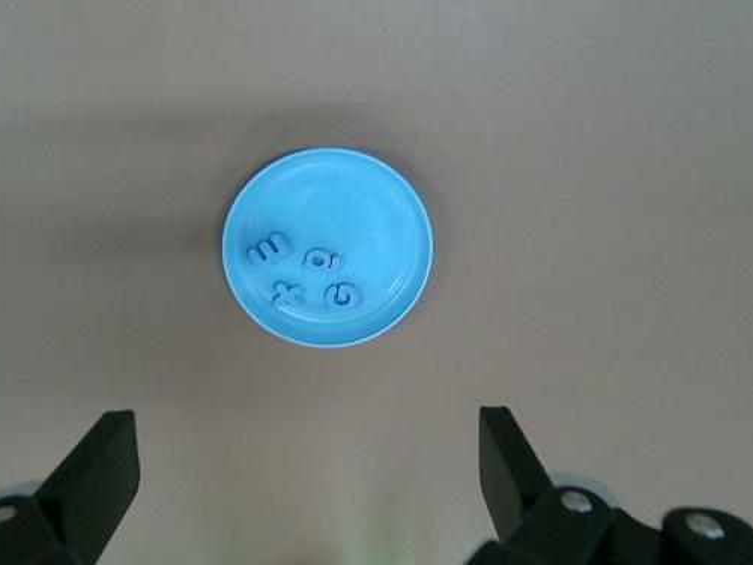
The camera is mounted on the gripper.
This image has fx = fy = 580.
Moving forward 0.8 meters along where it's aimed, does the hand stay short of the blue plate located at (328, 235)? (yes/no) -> no
